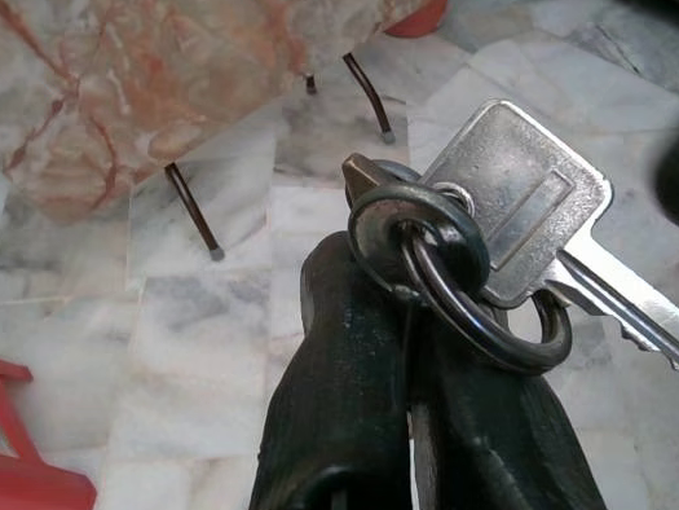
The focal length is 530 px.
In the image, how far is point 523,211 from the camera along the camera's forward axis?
0.08 meters

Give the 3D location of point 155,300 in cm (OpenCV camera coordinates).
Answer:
(-35.6, 8.9, 103.6)

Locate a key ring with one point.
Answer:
(461, 295)

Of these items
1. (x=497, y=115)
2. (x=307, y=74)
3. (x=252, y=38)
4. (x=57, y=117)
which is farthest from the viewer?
(x=307, y=74)

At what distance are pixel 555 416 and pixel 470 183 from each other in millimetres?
37

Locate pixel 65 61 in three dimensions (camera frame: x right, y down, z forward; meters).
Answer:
(-0.367, -0.259, 0.713)

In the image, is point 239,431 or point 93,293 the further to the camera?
point 93,293

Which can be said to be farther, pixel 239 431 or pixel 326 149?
pixel 326 149

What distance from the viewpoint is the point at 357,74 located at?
42.69 inches

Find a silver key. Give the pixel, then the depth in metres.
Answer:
(550, 229), 0.080 metres

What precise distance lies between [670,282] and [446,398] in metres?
1.01

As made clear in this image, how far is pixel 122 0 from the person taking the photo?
0.71m

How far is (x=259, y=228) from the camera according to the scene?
3.591ft

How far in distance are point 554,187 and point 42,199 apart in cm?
87.5

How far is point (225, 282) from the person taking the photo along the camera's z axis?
103.4cm

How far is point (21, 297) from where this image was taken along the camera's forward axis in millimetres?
1090

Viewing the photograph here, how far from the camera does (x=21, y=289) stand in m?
1.10

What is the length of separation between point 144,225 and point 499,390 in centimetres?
117.4

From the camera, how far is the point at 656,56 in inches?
47.65
